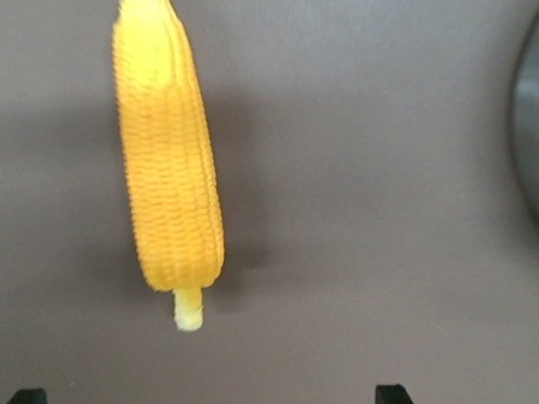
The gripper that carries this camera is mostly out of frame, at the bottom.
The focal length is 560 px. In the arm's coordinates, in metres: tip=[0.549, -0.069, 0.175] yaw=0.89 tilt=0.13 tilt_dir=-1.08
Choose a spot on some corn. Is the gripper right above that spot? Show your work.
Corn: pixel (175, 205)
Spot straight below the gripper: (243, 225)
Error right in the image ≈ -0.034 m
Error up in the image ≈ 0.021 m
Image right, in the arm's axes = (cos(yaw), sin(yaw)) = (cos(0.89), sin(0.89)) = (0.629, 0.777)
Image up, in the arm's axes = (-sin(yaw), cos(yaw)) = (-0.777, 0.629)
Move = error right × image right + error up × image up = -0.034 × (0.629, 0.777) + 0.021 × (-0.777, 0.629) = (-0.038, -0.013) m
Goal = tip + move = (0.549, -0.069) + (-0.038, -0.013) = (0.511, -0.082) m
Distance to move = √((-0.038)² + (-0.013)²) = 0.040 m
Lined up (within 0.02 m)? 0.040 ≥ 0.02, so no
